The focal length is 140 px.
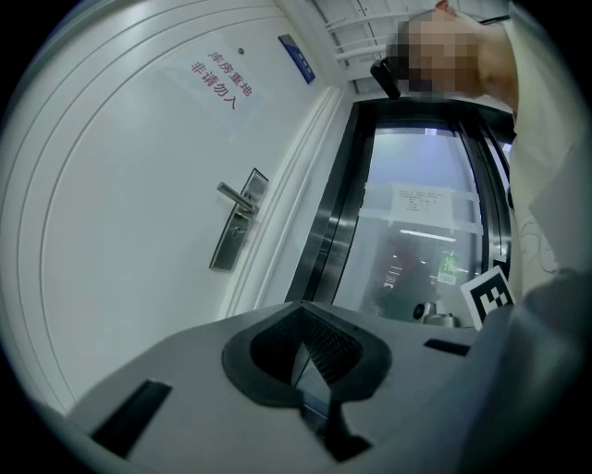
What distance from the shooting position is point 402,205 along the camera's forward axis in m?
0.627

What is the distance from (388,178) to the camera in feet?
2.352

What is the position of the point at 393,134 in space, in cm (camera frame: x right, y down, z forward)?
(73.6, -77.6, 80.0)

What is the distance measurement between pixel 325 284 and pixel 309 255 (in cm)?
17.8

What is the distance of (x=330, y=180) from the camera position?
0.750 meters

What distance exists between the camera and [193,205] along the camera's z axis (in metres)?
0.296

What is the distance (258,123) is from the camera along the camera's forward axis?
38.1 cm

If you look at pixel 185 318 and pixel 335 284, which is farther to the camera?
pixel 335 284

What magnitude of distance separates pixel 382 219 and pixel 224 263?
74.0cm

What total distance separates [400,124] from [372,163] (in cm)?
55.5

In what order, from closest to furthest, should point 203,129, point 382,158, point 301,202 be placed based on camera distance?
point 203,129
point 301,202
point 382,158

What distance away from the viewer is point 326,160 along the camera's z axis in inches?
28.09

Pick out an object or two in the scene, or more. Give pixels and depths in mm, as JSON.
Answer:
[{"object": "lock plate", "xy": [235, 234], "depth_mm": 397}]

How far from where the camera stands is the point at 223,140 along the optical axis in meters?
0.313

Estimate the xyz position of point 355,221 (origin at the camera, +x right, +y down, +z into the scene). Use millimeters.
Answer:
(321, -79, 730)

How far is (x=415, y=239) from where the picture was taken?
0.552 meters

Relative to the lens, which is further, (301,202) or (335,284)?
(335,284)

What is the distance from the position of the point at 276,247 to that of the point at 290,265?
0.160 meters
